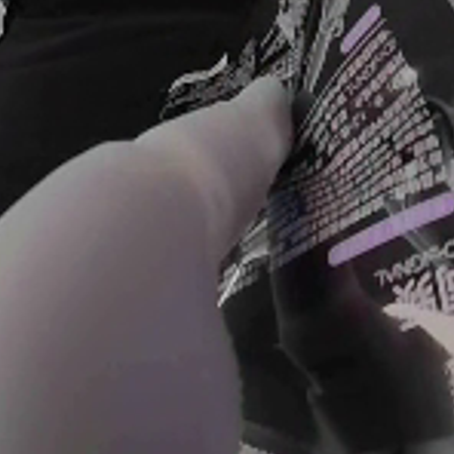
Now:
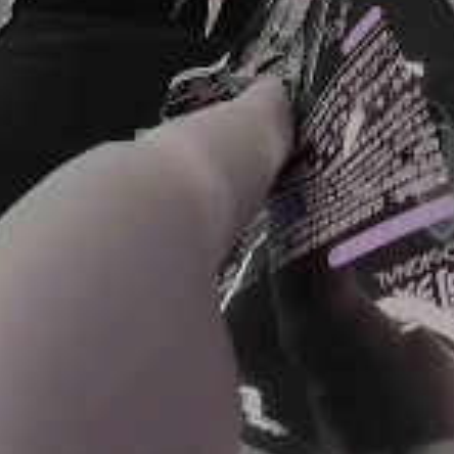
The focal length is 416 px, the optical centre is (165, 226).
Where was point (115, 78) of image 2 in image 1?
[112, 71]
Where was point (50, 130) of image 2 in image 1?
[54, 133]
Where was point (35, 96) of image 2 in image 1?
[36, 103]
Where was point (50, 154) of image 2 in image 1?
[57, 157]
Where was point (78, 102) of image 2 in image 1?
[78, 101]
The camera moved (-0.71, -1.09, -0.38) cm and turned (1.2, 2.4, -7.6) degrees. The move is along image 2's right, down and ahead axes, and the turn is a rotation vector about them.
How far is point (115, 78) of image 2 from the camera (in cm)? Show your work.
In image 1: (112, 71)
Lens distortion: too large to triangulate
Depth by eye ~ 114.6 cm
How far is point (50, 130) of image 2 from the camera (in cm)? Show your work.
In image 1: (54, 133)
Lens distortion: too large to triangulate
Depth by eye ~ 110.0 cm
